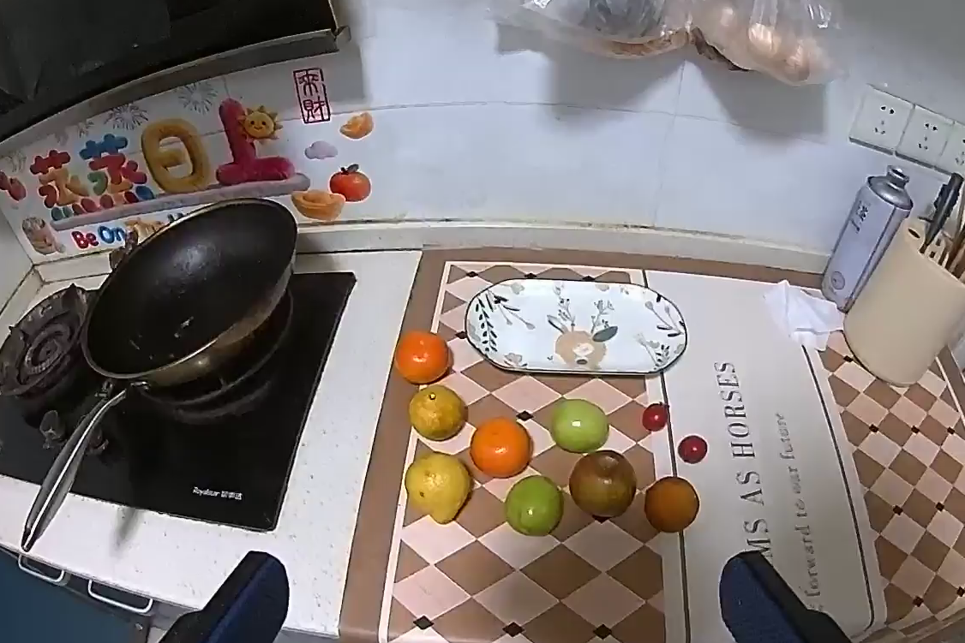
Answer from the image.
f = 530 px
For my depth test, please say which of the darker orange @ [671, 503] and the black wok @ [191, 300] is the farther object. the black wok
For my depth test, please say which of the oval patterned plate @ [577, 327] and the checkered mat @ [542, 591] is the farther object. the oval patterned plate
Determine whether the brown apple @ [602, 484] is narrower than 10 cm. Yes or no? yes
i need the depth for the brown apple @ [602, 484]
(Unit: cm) 47.9 cm
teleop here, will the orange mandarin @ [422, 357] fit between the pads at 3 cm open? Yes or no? no
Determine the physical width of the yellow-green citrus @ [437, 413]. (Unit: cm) 6.0 cm
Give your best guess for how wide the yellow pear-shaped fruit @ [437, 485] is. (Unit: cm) 6.4 cm
